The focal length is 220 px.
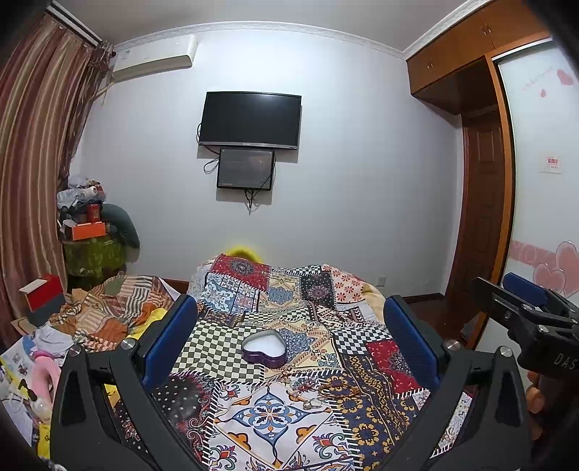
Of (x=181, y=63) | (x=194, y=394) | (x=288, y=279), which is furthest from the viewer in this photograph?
(x=181, y=63)

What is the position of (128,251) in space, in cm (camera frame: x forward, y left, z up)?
(157.4, 141.6, -15.9)

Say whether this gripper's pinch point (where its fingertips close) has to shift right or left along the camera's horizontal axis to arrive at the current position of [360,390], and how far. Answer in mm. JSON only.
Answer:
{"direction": "right", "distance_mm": 128}

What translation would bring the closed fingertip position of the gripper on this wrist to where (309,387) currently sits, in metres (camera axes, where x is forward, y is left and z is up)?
(0.199, -0.035, -0.242)

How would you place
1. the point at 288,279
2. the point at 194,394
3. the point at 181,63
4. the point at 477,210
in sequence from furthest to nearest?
the point at 477,210 > the point at 181,63 > the point at 288,279 > the point at 194,394

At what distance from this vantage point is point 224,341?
0.47 metres

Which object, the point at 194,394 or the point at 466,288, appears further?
the point at 466,288

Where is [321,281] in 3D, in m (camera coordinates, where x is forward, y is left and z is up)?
(0.991, -0.143, -0.219)

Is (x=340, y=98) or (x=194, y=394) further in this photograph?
(x=340, y=98)

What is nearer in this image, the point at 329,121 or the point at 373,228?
the point at 329,121

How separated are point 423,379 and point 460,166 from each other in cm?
256.1

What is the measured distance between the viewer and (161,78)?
135.6 centimetres

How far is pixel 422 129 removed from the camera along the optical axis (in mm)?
1693

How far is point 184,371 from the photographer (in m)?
0.34

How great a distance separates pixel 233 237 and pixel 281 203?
1.466 feet

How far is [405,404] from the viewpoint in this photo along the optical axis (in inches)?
10.99

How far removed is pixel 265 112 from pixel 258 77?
37.6 centimetres

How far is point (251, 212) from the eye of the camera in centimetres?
166.1

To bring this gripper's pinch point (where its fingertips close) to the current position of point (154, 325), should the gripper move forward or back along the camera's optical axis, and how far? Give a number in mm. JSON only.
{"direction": "back", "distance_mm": 52}

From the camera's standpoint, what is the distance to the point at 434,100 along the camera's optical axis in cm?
155.6

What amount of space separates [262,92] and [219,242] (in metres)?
1.21

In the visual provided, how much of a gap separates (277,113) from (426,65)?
1.46 meters

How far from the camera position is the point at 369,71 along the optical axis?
154.7cm

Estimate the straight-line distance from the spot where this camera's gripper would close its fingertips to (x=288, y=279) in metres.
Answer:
0.89

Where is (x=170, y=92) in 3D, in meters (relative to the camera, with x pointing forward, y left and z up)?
(1.399, 1.008, 1.188)

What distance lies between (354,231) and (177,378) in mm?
1669

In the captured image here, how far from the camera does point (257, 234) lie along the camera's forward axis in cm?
169.7
